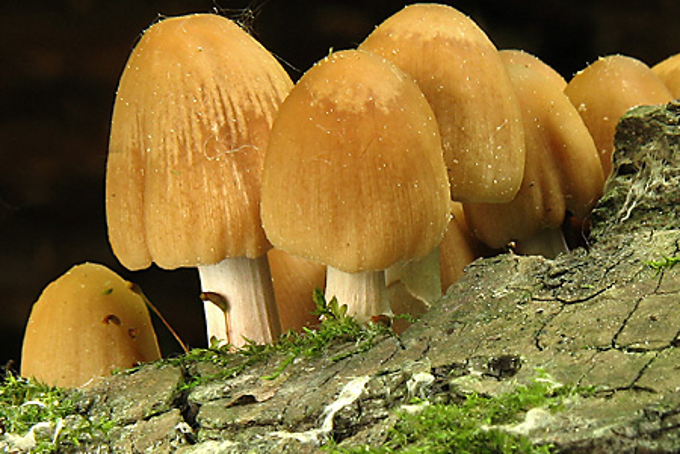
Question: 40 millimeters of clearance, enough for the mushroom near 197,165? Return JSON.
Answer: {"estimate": true}

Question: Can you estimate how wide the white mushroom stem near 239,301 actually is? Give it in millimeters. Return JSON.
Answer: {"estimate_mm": 10}

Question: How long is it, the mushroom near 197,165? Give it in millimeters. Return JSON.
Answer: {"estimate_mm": 44}

